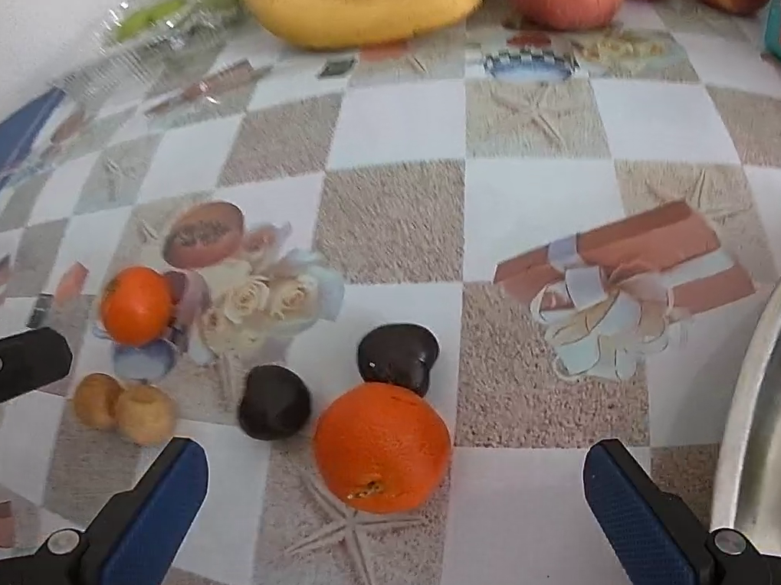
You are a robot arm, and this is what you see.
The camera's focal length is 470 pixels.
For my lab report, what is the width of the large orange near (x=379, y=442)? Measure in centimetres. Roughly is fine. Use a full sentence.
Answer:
The physical width of the large orange near (x=379, y=442) comes out to 4 cm.
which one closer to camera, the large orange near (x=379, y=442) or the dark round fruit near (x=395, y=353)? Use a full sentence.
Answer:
Measured from the camera, the closer of the large orange near (x=379, y=442) and the dark round fruit near (x=395, y=353) is the large orange.
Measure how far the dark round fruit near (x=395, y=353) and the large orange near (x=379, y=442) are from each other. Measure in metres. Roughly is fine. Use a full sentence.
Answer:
The distance of the dark round fruit near (x=395, y=353) from the large orange near (x=379, y=442) is about 0.03 m.
